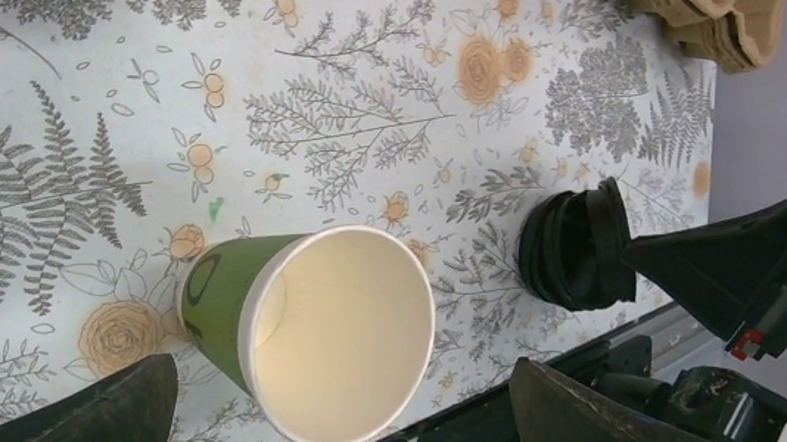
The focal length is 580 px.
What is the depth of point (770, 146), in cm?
61.5
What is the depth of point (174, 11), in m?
0.27
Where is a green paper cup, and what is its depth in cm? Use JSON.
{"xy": [317, 321], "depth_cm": 28.9}
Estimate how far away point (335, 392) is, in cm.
25.4
